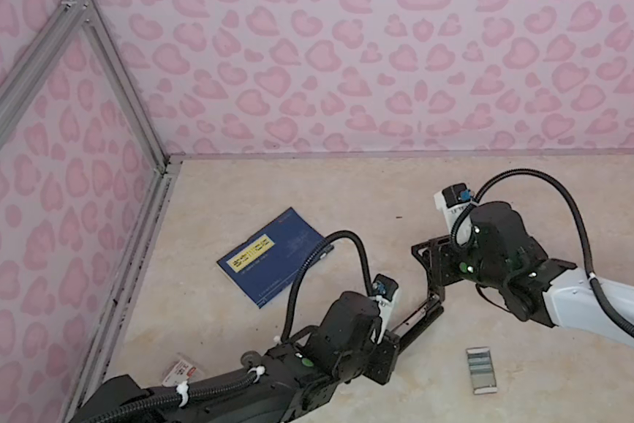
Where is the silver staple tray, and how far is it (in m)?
(480, 365), 0.915 m
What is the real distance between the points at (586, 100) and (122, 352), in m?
1.020
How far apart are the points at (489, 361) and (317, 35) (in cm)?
66.7
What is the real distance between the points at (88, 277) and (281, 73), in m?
0.527
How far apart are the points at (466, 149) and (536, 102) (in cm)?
19.1
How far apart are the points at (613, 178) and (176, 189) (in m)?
0.947
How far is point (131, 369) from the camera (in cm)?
92.8
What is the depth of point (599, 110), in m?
1.179
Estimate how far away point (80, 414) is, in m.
0.459
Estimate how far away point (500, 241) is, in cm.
70.7
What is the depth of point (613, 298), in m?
0.585
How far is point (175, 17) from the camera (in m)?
0.993
